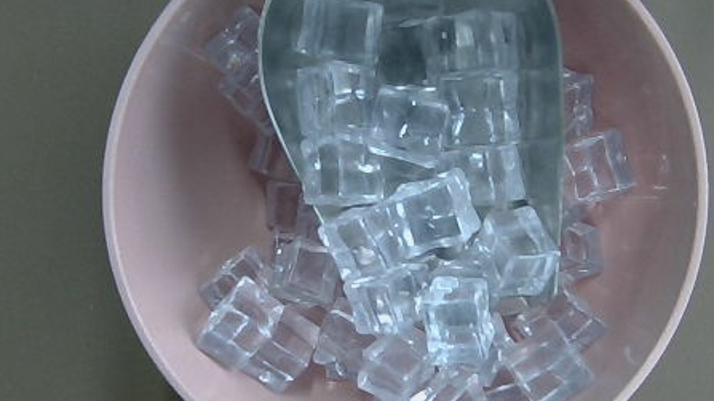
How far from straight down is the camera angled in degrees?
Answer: approximately 4 degrees
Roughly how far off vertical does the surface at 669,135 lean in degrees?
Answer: approximately 13 degrees
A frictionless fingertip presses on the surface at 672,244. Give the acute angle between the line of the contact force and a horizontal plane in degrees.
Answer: approximately 13 degrees
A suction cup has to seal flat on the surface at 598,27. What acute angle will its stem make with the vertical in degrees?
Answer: approximately 76 degrees
